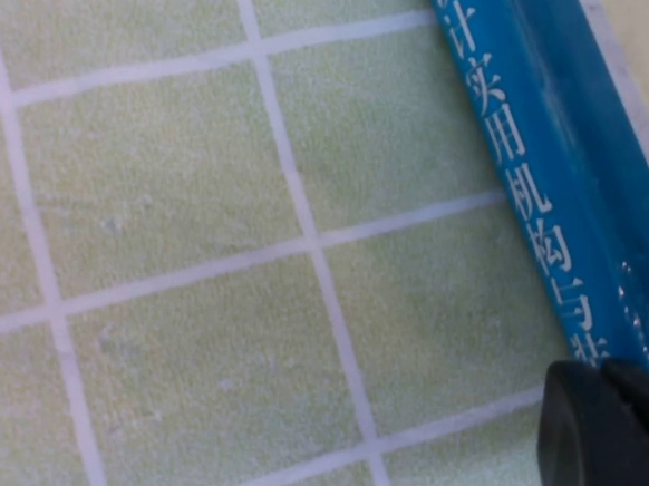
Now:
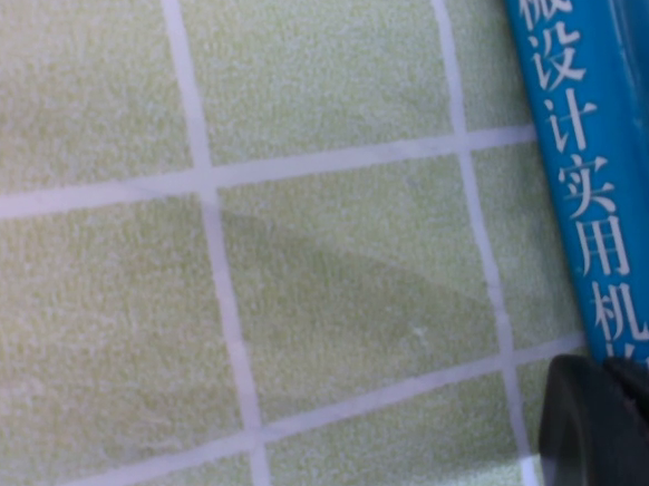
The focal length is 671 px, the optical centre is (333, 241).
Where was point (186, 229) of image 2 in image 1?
[247, 87]
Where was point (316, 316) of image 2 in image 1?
[355, 152]
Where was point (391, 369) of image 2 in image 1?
[424, 194]
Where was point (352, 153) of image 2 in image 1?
[376, 24]
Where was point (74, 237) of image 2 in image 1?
[166, 96]
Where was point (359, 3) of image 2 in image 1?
out of view
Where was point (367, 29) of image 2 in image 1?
out of view
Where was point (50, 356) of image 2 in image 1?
[155, 179]
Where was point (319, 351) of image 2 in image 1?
[360, 179]
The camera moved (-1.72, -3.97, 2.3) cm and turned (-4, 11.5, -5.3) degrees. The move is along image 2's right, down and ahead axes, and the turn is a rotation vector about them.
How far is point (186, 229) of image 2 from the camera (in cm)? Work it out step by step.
In image 1: (247, 87)
Lens distortion: small
Corrected for the turn = (247, 87) rotated by (4, -11.5, 5.3) degrees = (120, 14)
Disparity in y = 14 - 229 = -215 px
Pixels from centre = 14 - 241 = -227 px
Depth = (focal length * move down - pixels from centre * move ahead) / disparity = (671 * (-3.97) - (-227) * 2.3) / (-215) = (-2663.87 - (-522.1)) / (-215) = -2141.77 / (-215) = 10.0 cm
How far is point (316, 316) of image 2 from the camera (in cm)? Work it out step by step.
In image 1: (355, 152)
Lens distortion: small
Corrected for the turn = (355, 152) rotated by (4, -11.5, 5.3) degrees = (229, 98)
Disparity in y = 98 - 316 = -218 px
Pixels from centre = 98 - 241 = -143 px
Depth = (focal length * move down - pixels from centre * move ahead) / disparity = (671 * (-3.97) - (-143) * 2.3) / (-218) = (-2663.87 - (-328.9)) / (-218) = -2334.97 / (-218) = 10.7 cm
